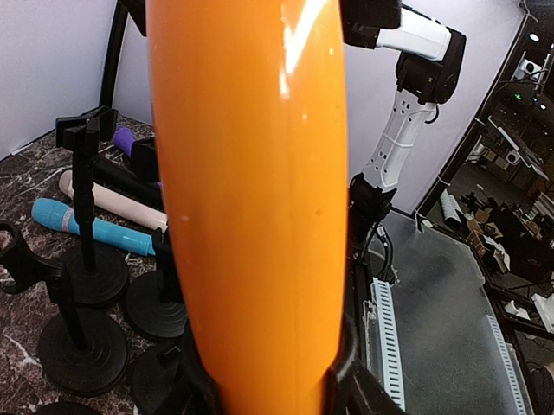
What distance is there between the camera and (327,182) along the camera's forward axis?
5.6cm

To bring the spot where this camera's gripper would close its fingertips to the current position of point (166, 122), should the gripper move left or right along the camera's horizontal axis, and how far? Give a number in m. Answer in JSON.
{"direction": "left", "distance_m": 0.022}

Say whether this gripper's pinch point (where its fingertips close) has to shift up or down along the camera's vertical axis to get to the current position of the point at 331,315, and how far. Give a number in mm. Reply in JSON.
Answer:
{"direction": "up", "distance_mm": 29}

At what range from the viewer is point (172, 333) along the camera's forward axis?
12.77 inches

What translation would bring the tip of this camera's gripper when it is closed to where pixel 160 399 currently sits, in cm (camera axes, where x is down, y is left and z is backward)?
(14.5, 11.6, -15.9)

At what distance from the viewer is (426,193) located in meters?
0.799

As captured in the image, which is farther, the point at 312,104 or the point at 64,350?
the point at 64,350

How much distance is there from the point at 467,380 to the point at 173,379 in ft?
1.676

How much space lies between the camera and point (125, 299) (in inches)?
13.14

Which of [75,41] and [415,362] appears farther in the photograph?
[75,41]

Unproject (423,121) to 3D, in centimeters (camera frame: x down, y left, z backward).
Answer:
(-14.6, -25.8, -43.7)

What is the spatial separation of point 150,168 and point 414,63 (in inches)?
16.20

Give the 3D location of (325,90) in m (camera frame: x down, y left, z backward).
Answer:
(-0.022, -0.010, -0.051)

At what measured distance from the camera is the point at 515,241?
2.526 metres

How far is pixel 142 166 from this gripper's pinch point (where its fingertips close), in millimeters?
198

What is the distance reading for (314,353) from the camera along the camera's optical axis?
0.065 metres

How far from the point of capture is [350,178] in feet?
2.689

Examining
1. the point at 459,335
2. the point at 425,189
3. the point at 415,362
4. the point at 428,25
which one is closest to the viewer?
the point at 428,25

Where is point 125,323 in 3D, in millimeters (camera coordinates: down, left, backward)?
(143, 179, -322)

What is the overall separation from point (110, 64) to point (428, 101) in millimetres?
813

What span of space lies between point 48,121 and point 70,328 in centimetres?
59.8

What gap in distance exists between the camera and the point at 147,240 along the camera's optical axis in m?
0.409

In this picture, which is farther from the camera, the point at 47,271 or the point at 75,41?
the point at 75,41

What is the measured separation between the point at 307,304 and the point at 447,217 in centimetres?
357.4

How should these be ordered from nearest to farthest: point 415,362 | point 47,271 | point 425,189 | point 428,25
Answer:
point 47,271 → point 428,25 → point 415,362 → point 425,189

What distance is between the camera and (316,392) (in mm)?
69

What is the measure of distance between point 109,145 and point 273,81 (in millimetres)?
676
